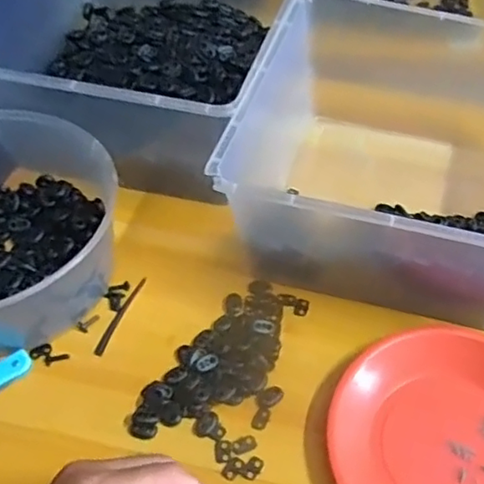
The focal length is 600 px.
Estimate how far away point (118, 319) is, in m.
0.548
